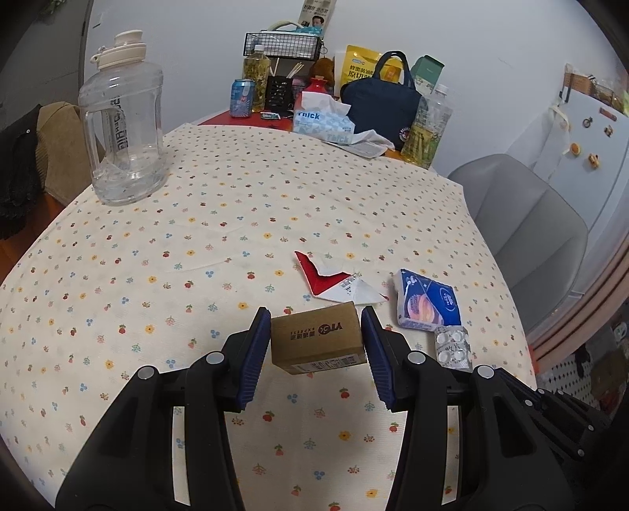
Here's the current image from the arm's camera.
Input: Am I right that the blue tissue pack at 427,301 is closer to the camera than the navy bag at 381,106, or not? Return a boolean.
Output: true
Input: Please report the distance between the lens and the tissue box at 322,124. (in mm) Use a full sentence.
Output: From the lens, the tissue box at 322,124 is about 485 mm away.
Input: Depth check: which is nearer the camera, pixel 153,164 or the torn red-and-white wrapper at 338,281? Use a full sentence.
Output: Between pixel 153,164 and the torn red-and-white wrapper at 338,281, the lens is nearest to the torn red-and-white wrapper at 338,281.
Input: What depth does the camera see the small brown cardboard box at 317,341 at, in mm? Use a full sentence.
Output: The estimated depth of the small brown cardboard box at 317,341 from the camera is 110 mm.
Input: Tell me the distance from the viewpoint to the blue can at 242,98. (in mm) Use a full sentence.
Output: Looking through the camera, the blue can at 242,98 is about 541 mm away.
